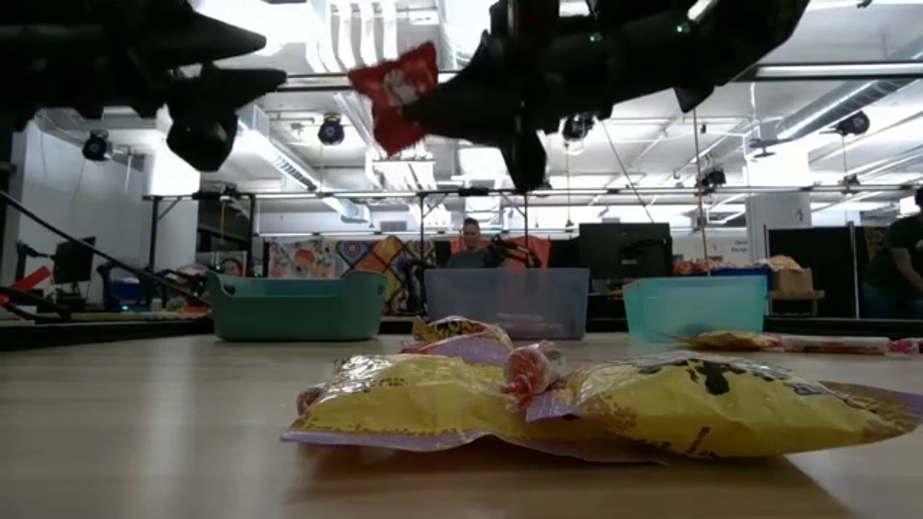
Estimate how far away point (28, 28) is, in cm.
31.4
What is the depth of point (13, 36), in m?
0.31
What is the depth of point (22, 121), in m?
0.39
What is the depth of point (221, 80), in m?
0.35
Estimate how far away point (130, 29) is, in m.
0.28
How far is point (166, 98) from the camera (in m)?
0.34
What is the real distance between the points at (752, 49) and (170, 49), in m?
0.39
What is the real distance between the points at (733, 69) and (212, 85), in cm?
39.4
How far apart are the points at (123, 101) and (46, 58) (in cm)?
4.5
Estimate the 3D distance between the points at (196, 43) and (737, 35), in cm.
36.3
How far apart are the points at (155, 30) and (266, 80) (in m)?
0.07
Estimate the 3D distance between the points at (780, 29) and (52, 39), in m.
0.49
